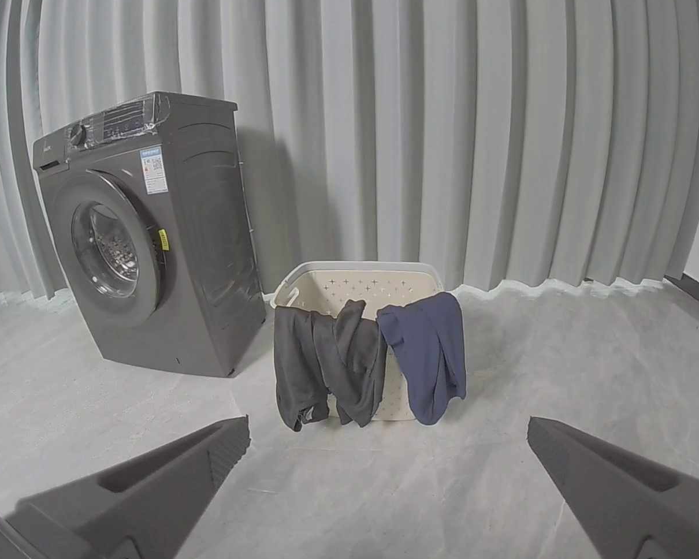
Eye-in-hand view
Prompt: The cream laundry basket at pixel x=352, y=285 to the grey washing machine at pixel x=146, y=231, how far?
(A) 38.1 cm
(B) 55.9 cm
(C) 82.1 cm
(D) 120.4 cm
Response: (B) 55.9 cm

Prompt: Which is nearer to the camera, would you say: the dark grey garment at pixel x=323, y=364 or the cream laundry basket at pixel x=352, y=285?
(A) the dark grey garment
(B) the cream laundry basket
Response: (A) the dark grey garment

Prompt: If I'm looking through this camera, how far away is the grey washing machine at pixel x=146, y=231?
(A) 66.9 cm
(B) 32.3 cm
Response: (A) 66.9 cm

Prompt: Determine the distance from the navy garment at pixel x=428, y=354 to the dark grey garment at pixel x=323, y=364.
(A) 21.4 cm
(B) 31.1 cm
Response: (A) 21.4 cm

